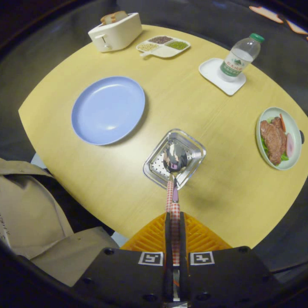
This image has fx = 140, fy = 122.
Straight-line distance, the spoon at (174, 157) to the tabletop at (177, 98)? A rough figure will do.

I get 22 cm.

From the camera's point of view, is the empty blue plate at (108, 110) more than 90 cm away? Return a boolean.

False

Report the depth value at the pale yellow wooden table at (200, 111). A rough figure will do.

Looks like 33 cm.

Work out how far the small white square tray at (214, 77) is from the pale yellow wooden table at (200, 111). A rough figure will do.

Straight line: 15 cm.

